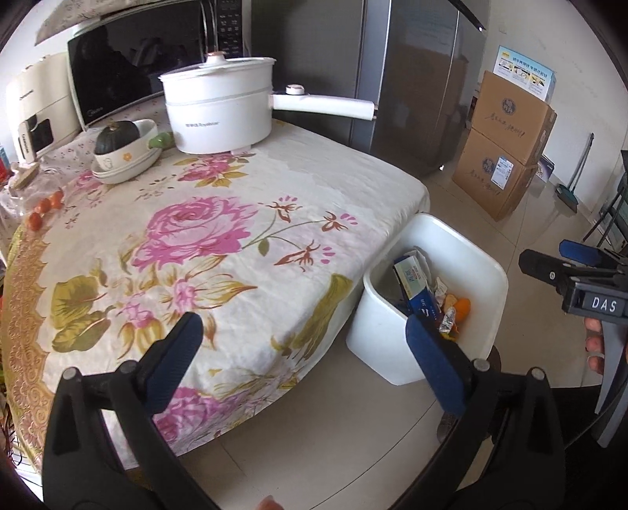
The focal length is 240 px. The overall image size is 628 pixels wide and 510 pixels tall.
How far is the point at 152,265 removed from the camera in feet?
0.82

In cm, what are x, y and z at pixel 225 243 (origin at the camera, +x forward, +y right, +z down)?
(27.4, -9.2, -0.4)

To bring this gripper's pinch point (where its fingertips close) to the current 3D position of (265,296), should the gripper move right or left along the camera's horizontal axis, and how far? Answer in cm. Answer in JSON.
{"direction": "left", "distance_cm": 3.7}

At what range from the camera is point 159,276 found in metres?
0.24

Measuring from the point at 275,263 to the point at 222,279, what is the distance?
0.193 ft

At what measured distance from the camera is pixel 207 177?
1.219 feet

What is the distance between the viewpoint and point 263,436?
0.36 m

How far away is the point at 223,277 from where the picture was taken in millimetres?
241

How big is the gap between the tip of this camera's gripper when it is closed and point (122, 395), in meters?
0.10

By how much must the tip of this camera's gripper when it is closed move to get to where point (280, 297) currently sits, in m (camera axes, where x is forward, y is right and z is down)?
(0.098, -0.022, 0.015)

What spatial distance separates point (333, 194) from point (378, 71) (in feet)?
1.11

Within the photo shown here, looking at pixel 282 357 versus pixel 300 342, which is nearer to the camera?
pixel 282 357

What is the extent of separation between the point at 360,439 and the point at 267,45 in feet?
3.74

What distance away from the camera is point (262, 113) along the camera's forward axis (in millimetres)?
403

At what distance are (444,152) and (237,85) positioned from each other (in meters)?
0.98

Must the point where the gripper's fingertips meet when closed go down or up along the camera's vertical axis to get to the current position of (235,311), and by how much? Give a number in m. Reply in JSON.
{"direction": "down", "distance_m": 0.027}

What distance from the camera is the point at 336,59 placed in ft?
1.54

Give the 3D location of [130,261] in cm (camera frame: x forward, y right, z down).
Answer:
(25.0, -22.1, 1.8)

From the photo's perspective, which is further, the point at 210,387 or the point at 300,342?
the point at 300,342

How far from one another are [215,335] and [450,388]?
19.2 centimetres

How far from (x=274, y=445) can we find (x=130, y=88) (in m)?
0.83

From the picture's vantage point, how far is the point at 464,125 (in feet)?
2.96

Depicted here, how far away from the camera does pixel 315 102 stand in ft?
1.29

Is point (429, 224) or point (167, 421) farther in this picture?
point (429, 224)

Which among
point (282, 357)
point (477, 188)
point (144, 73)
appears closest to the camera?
point (282, 357)

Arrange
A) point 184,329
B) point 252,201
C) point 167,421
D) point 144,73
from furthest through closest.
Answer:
1. point 144,73
2. point 252,201
3. point 167,421
4. point 184,329

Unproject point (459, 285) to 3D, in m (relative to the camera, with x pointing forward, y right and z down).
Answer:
(0.407, 0.314, 0.078)
